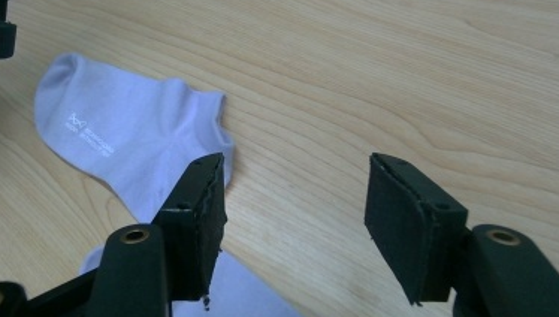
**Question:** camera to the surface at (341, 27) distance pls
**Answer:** 9.5 in.

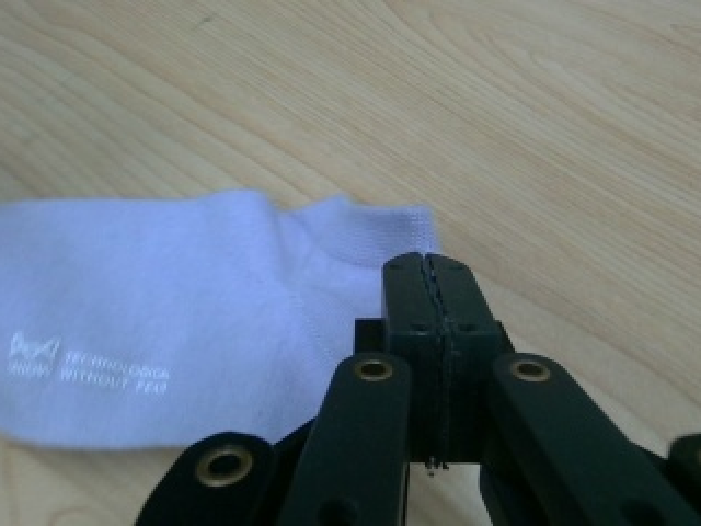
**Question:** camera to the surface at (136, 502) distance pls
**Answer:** 5.2 in.

